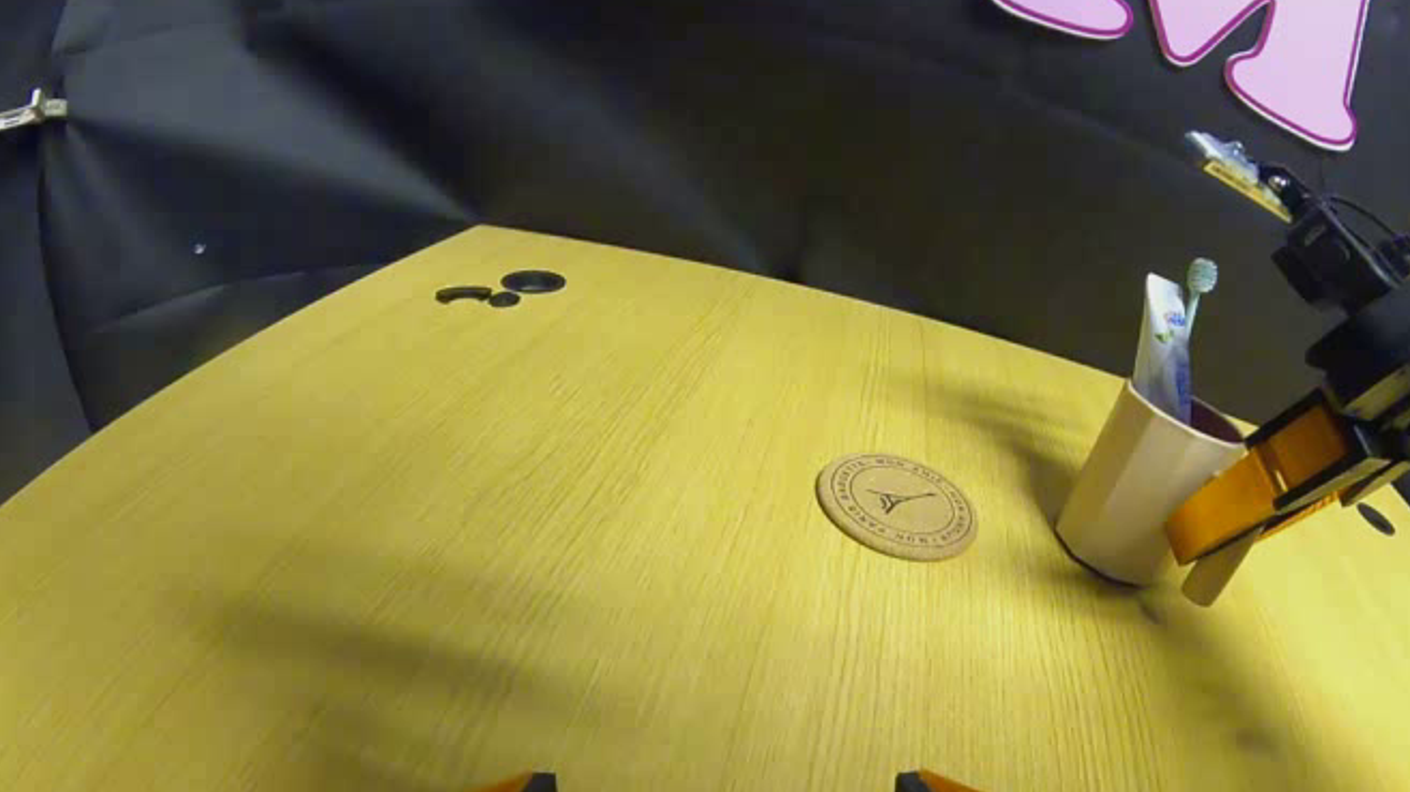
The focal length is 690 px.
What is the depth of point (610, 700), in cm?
23.6
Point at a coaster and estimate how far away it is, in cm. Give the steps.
Pixel: (896, 507)
Opposite edges: (815, 479), (974, 532)
Size in the image = sqrt((974 - 815)**2 + (532 - 479)**2) = 168 px
Physical size ~ 9.3 cm
Depth = focal length * physical size / size in the image = 690 * 9.3 / 168 = 38.2 cm
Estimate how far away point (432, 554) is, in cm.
27.7
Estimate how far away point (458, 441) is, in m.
0.345
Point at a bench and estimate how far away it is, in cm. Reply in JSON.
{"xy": [567, 554], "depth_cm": 29.4}
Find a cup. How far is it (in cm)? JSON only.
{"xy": [1136, 481], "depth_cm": 30.7}
